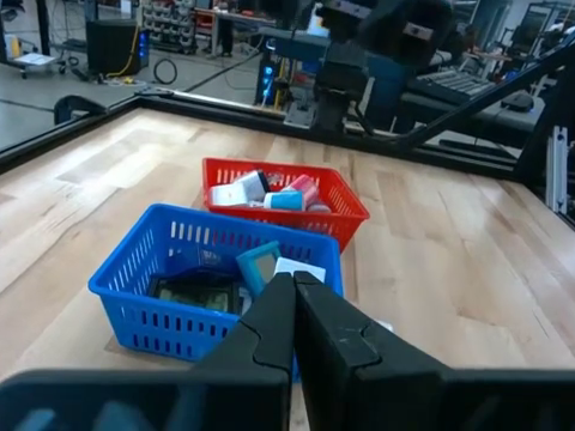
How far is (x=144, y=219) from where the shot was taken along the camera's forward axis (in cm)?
28.1

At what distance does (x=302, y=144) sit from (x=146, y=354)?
51.0cm

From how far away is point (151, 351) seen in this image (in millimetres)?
246

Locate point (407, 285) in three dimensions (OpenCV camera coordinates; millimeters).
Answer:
(113, 67, 378)

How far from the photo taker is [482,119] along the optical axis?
36.31 inches

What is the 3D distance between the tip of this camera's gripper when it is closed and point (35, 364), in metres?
0.208

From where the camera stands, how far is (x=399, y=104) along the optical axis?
38.94 inches

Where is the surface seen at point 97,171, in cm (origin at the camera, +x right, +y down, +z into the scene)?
(-23.5, -5.4, 46.3)

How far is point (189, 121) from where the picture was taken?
699 mm

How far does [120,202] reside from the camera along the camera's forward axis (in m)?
0.409

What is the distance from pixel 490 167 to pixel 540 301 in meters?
0.381

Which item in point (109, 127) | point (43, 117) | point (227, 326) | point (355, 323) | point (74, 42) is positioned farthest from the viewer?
point (74, 42)

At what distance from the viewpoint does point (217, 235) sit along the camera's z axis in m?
0.314

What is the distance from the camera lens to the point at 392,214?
0.510m

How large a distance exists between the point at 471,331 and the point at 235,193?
0.236 m

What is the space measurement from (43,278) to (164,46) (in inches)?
201.64

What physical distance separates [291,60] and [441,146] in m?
0.567

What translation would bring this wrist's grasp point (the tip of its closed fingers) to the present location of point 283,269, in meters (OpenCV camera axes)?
(-0.005, 0.017, 0.156)

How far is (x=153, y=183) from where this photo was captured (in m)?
0.462

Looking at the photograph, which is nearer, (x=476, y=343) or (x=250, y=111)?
(x=476, y=343)

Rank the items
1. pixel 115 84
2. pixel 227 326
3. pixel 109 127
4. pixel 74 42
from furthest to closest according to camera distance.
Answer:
1. pixel 74 42
2. pixel 115 84
3. pixel 109 127
4. pixel 227 326

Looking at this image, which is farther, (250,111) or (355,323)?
(250,111)

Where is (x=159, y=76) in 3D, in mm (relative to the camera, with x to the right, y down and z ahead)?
(-1339, -1461, 3970)

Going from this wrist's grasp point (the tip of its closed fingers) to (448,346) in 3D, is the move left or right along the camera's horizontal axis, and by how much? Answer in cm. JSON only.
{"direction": "right", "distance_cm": 12.4}

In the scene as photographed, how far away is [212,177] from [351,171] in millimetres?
274

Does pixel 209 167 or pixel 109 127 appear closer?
pixel 209 167

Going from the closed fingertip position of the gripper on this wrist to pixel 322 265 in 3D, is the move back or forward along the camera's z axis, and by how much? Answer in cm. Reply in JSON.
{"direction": "forward", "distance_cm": 20.2}
